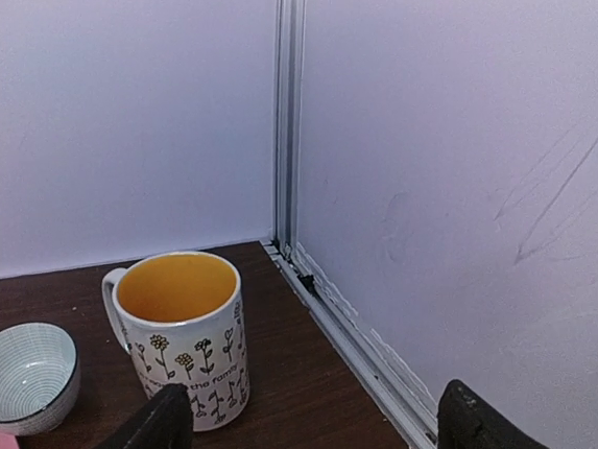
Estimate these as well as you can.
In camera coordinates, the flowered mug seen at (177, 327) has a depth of 188 mm.
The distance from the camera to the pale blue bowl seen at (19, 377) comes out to 227 mm.
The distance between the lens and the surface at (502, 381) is 219 mm.
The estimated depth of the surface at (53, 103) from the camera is 373 mm.
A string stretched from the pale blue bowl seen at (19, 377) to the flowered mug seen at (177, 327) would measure 201 mm.
